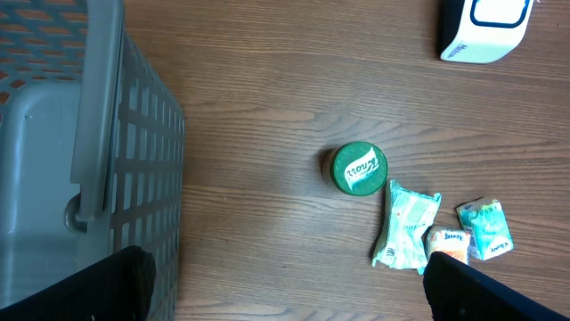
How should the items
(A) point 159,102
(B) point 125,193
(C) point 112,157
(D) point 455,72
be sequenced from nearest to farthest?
(C) point 112,157 → (B) point 125,193 → (A) point 159,102 → (D) point 455,72

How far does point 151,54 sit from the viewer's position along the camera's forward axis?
424 millimetres

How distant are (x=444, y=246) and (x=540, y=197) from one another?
7.11 inches

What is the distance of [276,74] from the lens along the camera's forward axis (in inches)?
16.85

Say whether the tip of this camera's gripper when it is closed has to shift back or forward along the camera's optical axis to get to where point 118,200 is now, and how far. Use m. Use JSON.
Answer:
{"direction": "forward", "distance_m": 0.094}

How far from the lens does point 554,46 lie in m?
0.44

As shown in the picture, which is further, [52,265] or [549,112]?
[549,112]

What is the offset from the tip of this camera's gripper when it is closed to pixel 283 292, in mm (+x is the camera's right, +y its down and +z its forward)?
(-2, 156, 321)

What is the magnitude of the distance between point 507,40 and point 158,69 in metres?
0.48

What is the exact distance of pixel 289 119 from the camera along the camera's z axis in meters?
0.43

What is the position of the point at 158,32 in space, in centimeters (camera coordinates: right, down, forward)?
(-19.0, -19.1, 42.6)

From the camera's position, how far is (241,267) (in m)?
0.42

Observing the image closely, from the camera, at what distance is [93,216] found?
152 mm

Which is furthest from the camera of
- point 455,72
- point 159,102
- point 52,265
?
point 455,72

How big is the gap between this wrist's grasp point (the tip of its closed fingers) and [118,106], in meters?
0.15

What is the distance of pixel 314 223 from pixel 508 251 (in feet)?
0.96

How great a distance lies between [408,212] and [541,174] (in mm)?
230

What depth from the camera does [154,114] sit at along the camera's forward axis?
0.841 feet

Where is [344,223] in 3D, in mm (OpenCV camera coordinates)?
(85, 91, 422)

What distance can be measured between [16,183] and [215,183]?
0.26m

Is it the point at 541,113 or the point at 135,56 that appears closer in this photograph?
the point at 135,56

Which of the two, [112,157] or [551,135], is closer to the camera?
[112,157]

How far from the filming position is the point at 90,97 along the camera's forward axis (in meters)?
0.15

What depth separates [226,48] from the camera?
0.43m

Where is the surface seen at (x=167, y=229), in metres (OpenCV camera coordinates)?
(-0.130, 0.075, 0.318)

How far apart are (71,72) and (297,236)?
36.2cm

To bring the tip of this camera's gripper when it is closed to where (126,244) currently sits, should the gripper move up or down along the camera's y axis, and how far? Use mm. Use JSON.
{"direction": "down", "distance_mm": 25}
